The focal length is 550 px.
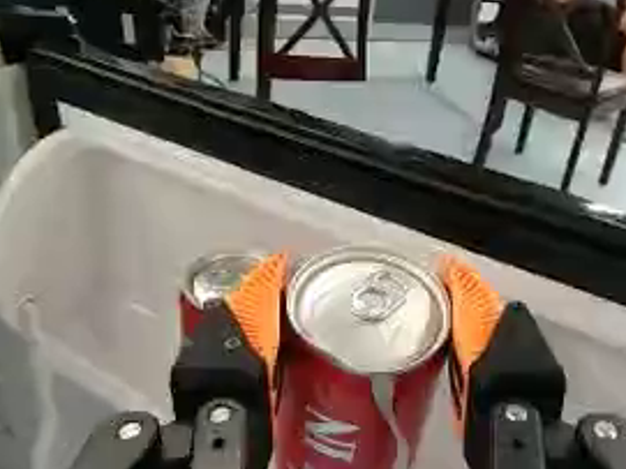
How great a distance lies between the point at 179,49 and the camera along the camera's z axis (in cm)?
176.3

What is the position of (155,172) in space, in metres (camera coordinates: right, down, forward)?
(-0.089, -0.037, 0.328)

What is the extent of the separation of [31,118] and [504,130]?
2411 mm

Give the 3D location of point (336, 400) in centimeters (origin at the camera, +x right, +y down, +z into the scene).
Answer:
(0.7, 4.8, 16.6)

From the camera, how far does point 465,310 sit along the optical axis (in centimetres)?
16.4

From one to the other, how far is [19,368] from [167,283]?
0.23 metres

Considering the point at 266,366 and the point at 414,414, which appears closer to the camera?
the point at 266,366

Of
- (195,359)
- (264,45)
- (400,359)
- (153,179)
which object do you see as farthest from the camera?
(264,45)

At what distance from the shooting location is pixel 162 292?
37.8 centimetres

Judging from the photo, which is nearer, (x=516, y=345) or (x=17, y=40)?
(x=516, y=345)

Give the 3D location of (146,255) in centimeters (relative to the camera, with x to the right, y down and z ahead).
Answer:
(-10.4, 1.2, 36.8)

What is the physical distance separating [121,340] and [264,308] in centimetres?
25.3

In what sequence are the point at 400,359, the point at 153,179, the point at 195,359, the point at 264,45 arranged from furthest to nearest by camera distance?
the point at 264,45
the point at 153,179
the point at 400,359
the point at 195,359

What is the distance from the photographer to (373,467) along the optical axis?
0.18 m

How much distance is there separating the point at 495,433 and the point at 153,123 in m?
0.26

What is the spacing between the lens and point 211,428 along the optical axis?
0.13 metres

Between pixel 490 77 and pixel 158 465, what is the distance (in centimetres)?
350.7

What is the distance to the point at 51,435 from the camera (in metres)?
0.45

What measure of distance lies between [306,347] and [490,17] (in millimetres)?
4721

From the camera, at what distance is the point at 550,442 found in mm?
126

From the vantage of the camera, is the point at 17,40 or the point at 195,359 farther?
the point at 17,40

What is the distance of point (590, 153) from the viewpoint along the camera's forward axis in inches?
91.56

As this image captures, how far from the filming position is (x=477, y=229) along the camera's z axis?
24.0cm
